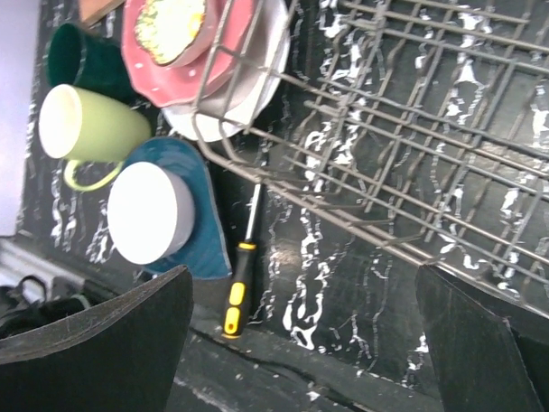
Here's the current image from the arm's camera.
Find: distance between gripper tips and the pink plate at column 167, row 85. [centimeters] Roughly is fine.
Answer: approx. 36cm
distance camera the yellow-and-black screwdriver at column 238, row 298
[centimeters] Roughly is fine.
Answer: approx. 41cm
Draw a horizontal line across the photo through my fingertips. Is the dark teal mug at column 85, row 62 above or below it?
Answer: above
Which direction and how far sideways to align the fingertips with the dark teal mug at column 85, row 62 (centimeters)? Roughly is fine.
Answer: 25cm left
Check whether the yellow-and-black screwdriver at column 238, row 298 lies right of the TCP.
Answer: no
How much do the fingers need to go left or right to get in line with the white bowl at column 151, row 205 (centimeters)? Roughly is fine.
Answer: 17cm left
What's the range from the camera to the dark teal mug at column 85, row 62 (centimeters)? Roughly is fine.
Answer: approx. 44cm
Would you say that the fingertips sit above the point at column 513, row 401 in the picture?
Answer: yes
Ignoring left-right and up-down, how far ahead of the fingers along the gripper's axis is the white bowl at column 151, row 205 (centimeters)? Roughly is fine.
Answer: approx. 20cm
